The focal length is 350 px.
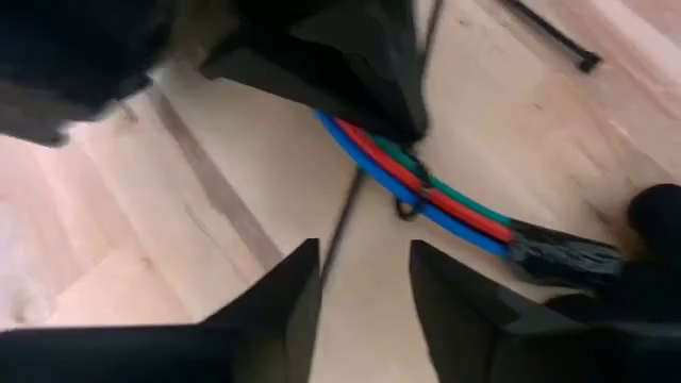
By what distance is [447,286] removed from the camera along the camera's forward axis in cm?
8.0

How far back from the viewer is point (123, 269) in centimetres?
14.9

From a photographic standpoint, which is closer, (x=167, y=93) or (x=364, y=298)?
(x=364, y=298)

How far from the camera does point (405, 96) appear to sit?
0.411ft

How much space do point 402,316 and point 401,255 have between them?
0.077ft

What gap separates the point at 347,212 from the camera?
0.14m

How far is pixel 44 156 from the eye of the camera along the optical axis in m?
0.16

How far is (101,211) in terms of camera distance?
15.5 centimetres

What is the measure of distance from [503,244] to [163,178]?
0.15 metres

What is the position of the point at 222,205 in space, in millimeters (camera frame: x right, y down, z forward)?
(-52, 5, 150)

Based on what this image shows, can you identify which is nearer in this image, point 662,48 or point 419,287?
point 419,287

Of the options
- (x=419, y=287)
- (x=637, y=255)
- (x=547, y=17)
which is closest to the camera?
(x=419, y=287)

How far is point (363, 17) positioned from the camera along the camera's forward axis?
103mm

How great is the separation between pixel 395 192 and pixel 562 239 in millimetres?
63

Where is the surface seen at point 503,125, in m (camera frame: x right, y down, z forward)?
(0.067, -0.029, 0.144)

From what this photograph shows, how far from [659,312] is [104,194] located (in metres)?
0.22

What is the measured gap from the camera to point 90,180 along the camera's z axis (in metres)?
0.16

